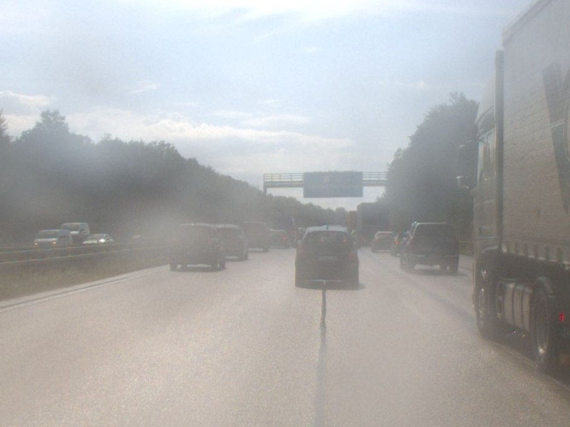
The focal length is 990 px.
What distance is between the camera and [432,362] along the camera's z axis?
1155 cm

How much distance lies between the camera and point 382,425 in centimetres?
786

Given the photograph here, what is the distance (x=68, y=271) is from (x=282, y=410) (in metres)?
21.5

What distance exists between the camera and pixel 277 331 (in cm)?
1493

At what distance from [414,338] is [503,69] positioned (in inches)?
150

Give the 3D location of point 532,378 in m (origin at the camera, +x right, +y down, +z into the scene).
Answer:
(2.55, 1.62, 10.11)

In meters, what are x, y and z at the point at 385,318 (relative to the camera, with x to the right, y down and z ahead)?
(1.75, 1.75, 17.21)

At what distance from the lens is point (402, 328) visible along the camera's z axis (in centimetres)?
1578

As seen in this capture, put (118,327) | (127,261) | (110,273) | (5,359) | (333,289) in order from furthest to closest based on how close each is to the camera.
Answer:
(127,261) > (110,273) > (333,289) > (118,327) > (5,359)

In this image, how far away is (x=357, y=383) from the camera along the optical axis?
10.0m

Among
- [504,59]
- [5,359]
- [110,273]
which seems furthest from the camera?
[110,273]

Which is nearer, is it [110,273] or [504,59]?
[504,59]

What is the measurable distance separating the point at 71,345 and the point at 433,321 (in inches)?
261

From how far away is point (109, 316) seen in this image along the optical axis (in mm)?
17567

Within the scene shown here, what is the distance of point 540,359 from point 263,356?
12.1ft

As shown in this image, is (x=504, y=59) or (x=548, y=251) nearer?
(x=548, y=251)

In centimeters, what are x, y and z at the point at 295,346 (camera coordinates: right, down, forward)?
(14, 165, 1289)

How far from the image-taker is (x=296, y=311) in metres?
18.7

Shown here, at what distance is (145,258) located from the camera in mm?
41684

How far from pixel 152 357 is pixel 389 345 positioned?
10.9 feet

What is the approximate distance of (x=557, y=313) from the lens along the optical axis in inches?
411

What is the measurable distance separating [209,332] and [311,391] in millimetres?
5548
